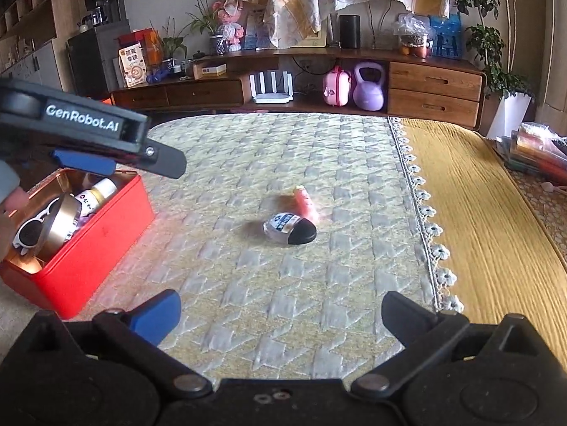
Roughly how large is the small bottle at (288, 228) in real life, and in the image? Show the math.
Physical span: about 5.3 cm
Edges: (263, 228), (316, 228)
Span in the image = 316 - 263 = 53 px
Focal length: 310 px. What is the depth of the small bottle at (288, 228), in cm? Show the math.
Depth = focal length * physical span / span in the image = 310 * 5.3 / 53 = 31.0 cm
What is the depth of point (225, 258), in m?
0.30
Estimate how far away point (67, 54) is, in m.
2.01
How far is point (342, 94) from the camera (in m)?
1.56
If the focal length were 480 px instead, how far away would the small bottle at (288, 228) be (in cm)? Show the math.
Depth = focal length * physical span / span in the image = 480 * 5.3 / 53 = 48.0 cm
